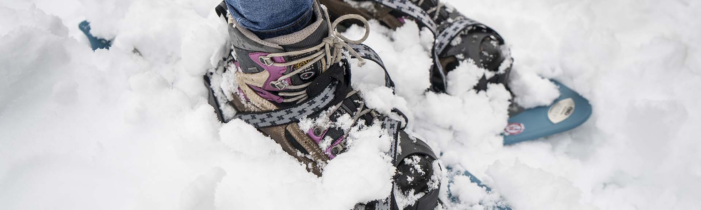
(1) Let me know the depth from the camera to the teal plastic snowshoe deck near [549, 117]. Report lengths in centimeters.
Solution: 78.4
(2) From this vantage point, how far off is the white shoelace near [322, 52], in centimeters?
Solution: 52.0
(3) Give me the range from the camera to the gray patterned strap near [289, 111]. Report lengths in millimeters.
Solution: 547
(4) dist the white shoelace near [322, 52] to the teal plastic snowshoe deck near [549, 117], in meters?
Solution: 0.452
